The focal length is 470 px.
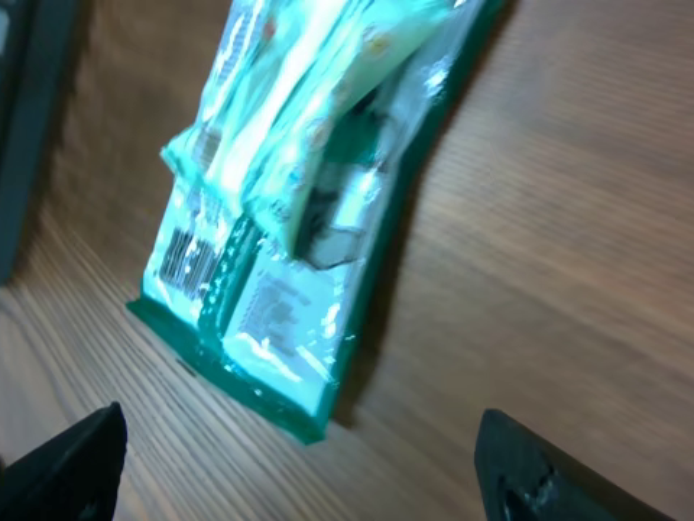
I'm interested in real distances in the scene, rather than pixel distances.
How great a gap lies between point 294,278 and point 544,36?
135 millimetres

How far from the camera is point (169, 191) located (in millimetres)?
274

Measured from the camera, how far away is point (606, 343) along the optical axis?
16.4cm

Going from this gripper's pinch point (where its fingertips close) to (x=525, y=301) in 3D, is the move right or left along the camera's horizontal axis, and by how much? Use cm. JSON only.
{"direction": "right", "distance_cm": 7.4}

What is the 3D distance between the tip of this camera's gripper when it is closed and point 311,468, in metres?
0.141

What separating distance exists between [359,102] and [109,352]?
235 millimetres

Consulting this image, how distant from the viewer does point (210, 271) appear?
0.769 ft

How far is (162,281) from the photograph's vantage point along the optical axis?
0.819ft

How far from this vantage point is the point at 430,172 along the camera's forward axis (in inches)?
7.68

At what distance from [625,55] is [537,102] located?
0.094 feet

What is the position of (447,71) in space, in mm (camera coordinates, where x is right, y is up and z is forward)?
(37, 71, 180)

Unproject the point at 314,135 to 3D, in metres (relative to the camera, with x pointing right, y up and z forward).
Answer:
(-0.012, 0.046, 0.173)

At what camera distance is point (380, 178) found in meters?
0.187

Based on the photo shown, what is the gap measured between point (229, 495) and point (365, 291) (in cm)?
14.3

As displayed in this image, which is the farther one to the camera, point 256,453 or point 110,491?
point 256,453

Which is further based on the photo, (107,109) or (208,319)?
(107,109)

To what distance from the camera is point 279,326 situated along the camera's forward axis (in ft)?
0.698

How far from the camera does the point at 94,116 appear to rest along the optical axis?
12.46 inches

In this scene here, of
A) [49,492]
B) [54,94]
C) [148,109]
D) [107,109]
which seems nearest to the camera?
[49,492]

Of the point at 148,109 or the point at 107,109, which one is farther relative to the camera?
the point at 107,109

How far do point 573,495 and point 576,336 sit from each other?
0.371 ft

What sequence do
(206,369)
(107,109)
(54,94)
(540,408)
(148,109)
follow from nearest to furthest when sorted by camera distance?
(540,408)
(206,369)
(148,109)
(107,109)
(54,94)

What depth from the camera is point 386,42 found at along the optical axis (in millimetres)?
165

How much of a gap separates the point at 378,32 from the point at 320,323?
115mm

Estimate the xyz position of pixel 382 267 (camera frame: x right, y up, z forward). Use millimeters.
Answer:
(15, -3, 205)

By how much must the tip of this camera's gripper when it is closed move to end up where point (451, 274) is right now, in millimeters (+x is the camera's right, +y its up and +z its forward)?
(50, 29, 95)

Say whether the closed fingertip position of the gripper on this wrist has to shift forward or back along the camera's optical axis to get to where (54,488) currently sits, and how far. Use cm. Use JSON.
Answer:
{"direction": "back", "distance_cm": 3.0}
